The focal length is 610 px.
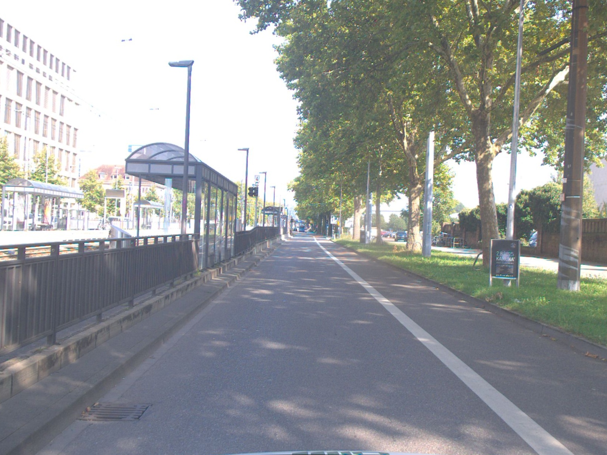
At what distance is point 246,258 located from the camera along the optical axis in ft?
84.5

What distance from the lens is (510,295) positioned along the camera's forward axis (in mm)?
12086

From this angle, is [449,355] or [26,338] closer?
[26,338]

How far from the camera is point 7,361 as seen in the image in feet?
16.8

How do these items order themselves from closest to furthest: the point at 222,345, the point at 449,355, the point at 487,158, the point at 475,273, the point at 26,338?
the point at 26,338, the point at 449,355, the point at 222,345, the point at 475,273, the point at 487,158

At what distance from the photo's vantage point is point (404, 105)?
122 feet

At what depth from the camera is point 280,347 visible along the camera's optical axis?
7800mm

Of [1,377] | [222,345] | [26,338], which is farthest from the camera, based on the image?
[222,345]

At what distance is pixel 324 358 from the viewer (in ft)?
23.7

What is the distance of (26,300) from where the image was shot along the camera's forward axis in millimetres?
5332

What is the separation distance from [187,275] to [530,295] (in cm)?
714

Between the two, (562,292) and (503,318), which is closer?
(503,318)

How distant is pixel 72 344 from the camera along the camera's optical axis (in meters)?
6.09

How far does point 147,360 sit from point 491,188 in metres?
17.8

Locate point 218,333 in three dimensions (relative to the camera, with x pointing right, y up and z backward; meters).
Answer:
(-1.22, -1.44, -8.76)

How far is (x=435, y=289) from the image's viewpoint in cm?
1556

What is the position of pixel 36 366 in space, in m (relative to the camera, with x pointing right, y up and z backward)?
(-2.29, -1.14, -5.28)

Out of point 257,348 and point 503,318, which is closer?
point 257,348

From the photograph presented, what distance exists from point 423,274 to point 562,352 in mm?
11204

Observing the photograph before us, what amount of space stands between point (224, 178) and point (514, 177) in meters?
8.58

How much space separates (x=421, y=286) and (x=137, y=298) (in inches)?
342

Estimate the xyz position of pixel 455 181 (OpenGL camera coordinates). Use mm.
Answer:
(12583, 3666, -50422)

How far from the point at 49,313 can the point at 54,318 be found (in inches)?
5.4
